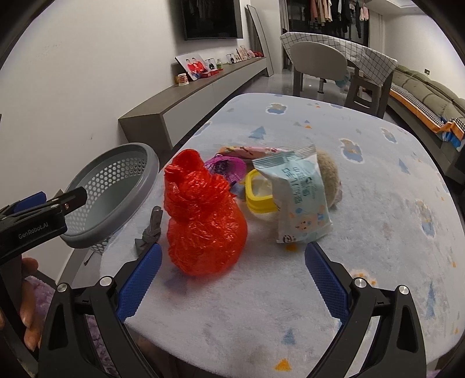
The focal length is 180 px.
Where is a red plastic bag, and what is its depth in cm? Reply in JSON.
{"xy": [203, 217], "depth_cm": 15.0}
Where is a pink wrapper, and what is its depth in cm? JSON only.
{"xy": [252, 150], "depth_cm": 26.4}
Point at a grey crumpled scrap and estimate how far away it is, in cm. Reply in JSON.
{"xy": [149, 230], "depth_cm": 20.6}
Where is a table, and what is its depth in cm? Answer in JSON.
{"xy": [378, 262], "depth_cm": 15.8}
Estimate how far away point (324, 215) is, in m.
0.170
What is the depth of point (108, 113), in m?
0.672
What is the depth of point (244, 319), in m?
0.145
